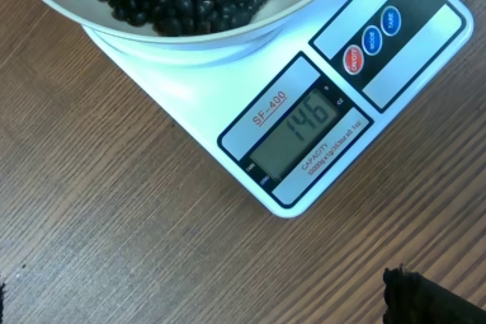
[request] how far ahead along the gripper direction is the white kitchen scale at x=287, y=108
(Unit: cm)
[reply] Close to 13.8 centimeters.
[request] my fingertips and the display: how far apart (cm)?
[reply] Around 14.4 centimeters, I'd say.
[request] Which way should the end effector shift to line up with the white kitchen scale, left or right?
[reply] From what I can see, right.
